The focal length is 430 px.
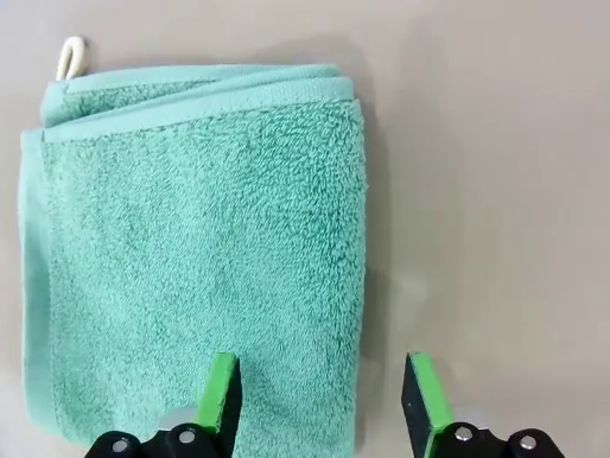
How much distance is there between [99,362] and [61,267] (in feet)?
0.161

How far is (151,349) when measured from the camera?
16.9cm

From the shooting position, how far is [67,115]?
0.175 metres

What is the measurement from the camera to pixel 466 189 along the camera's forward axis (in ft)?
0.464

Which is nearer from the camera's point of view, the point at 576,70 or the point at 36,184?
the point at 576,70

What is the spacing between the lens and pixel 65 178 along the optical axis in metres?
0.174

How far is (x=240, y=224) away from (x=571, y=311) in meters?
0.125

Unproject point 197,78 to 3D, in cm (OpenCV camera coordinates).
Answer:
(-4.1, -5.8, 15.4)

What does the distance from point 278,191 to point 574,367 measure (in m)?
0.134

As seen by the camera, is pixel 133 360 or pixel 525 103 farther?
pixel 133 360

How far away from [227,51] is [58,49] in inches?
4.13

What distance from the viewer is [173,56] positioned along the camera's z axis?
165 mm

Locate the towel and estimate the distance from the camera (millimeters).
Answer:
[194,259], 151 millimeters

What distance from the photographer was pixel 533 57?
0.123 meters

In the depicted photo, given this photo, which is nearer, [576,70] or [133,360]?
[576,70]

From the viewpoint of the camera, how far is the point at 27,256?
0.607 feet

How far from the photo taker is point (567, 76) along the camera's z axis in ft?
0.396

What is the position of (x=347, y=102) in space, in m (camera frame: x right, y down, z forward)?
(0.013, -0.040, 0.130)
